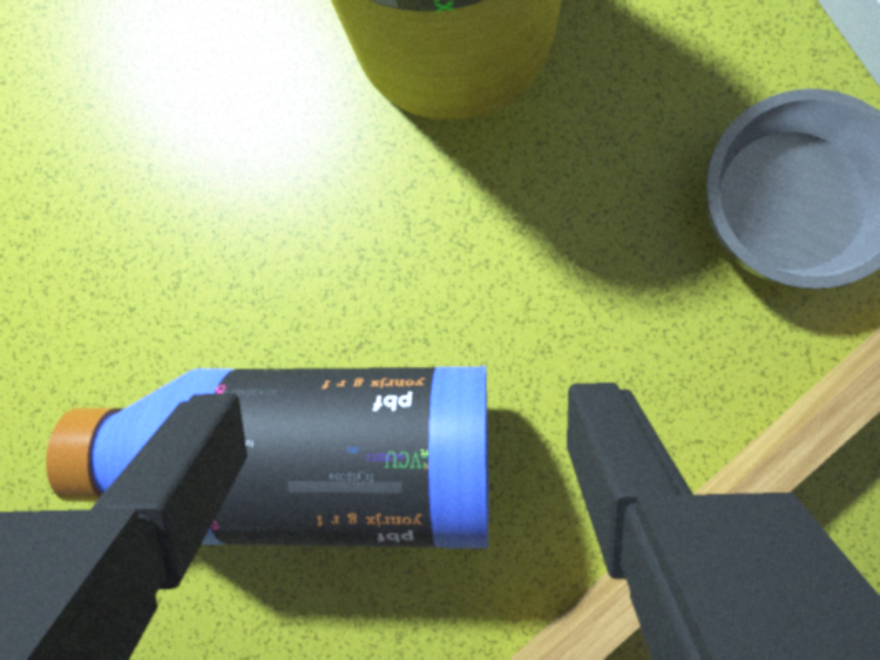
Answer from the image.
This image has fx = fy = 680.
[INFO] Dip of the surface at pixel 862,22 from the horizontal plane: 90 deg
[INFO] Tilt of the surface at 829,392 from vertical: 1 deg
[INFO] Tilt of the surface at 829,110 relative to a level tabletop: 79 deg
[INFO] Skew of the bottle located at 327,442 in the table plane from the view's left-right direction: 0 deg
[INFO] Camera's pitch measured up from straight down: 7 deg
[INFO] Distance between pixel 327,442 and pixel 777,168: 0.174 metres
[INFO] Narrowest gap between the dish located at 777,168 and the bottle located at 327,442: 0.085 metres
